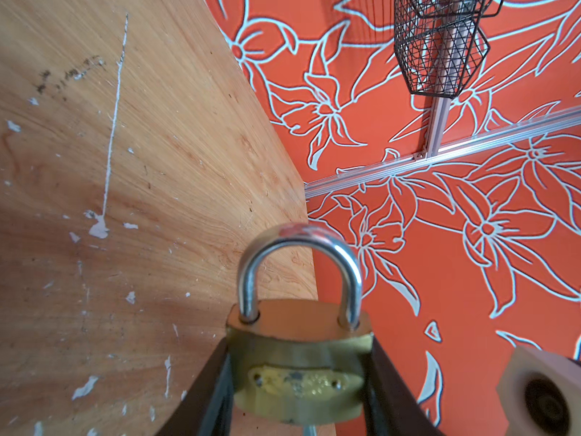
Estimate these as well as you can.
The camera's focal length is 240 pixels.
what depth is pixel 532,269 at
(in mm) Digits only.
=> 557
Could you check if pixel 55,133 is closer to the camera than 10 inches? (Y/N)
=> Y
